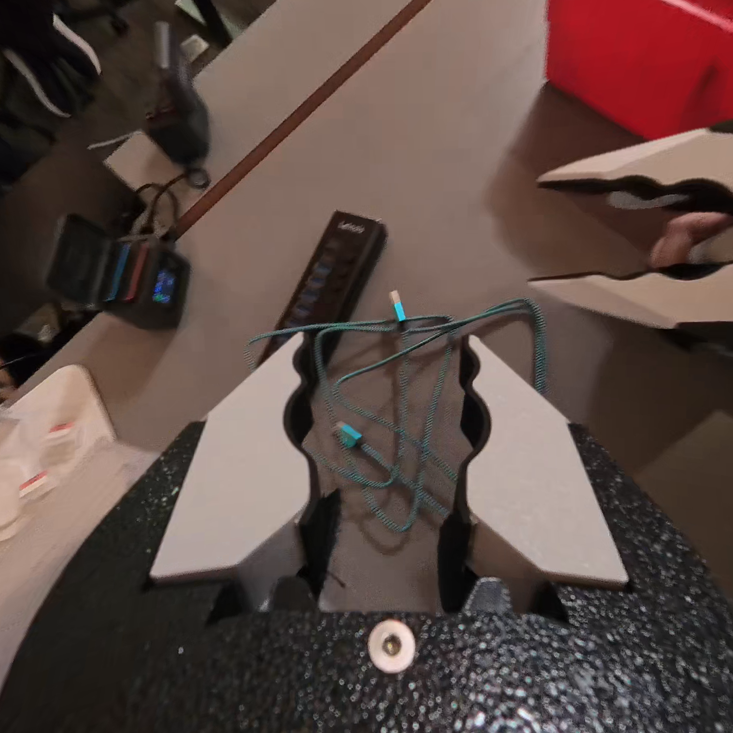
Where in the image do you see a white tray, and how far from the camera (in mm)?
(14,464), 384 mm

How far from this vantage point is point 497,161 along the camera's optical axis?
1.148 feet

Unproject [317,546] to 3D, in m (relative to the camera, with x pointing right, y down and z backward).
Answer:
(-0.036, 0.138, -0.295)

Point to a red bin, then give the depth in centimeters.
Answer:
(676, 38), 24.1 centimeters

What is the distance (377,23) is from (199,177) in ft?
0.851

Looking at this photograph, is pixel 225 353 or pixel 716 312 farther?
pixel 225 353

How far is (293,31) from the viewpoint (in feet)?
1.549

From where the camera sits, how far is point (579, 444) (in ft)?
0.275

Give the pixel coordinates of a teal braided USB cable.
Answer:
[405, 439]

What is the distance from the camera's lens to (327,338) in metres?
0.328

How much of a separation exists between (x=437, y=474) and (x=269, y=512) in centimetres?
23.5

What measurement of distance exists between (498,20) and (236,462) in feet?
1.673

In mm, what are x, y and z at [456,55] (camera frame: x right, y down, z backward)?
(92, -313, -397)

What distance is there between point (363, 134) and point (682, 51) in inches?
10.22

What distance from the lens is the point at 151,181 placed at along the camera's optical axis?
18.29 inches

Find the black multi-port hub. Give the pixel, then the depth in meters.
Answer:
(345, 274), 0.330 meters

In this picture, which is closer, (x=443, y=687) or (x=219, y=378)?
(x=443, y=687)

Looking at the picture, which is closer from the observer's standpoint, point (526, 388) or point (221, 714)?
point (221, 714)

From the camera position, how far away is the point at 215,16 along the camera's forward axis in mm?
1618

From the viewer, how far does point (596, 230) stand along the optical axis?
12.08 inches

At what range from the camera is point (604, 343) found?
0.922 feet
